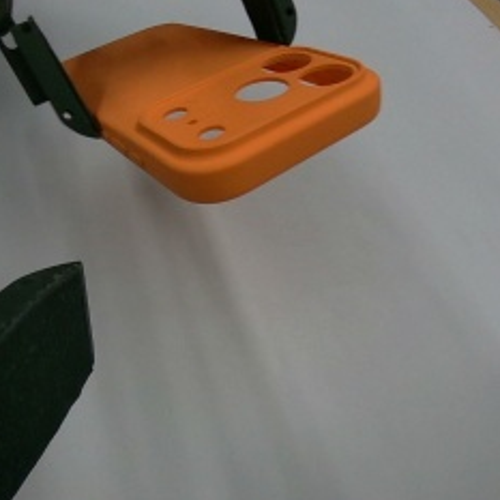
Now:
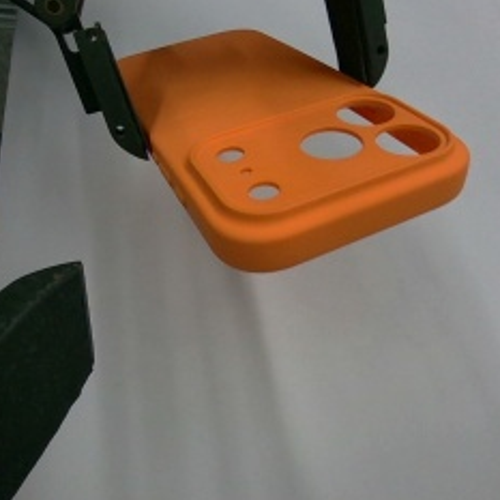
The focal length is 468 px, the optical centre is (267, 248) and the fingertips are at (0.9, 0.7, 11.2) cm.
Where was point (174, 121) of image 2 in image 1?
[118, 101]
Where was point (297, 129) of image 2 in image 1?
[229, 85]
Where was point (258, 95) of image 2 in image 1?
[189, 68]
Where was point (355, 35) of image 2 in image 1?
[265, 4]
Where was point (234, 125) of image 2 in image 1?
[174, 91]
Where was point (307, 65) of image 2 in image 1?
[228, 40]
